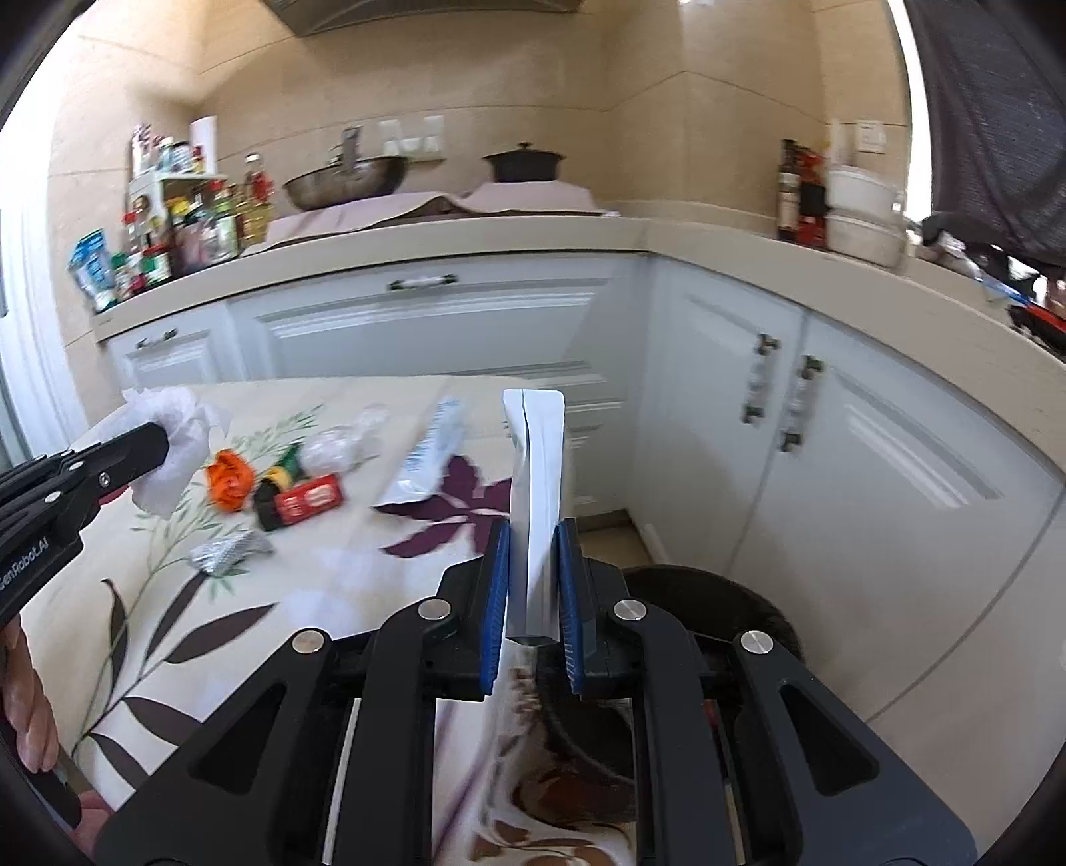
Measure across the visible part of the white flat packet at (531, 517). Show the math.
Physical size ≈ 1.6 cm
Edge pixels: (509, 517), (559, 517)
Size in the image = 559 − 509 = 50 px
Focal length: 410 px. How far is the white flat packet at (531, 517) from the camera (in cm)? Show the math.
Depth = focal length × physical size / size in the image = 410 × 1.6 / 50 = 13.1 cm
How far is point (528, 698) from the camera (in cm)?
26.9
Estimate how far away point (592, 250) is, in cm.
67.5
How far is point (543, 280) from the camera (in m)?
0.692
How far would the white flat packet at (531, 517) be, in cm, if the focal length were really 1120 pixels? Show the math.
Depth = focal length × physical size / size in the image = 1120 × 1.6 / 50 = 35.8 cm
